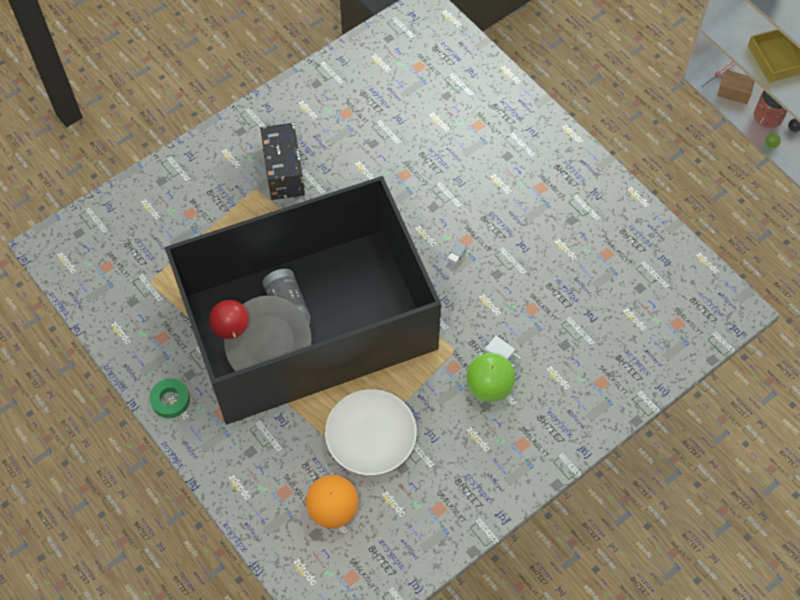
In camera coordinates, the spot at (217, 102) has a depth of 3.47 m.
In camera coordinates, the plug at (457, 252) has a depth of 2.18 m.
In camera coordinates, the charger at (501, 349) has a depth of 2.09 m.
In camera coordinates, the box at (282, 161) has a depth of 2.20 m.
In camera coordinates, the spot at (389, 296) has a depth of 2.15 m.
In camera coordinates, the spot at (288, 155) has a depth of 2.21 m.
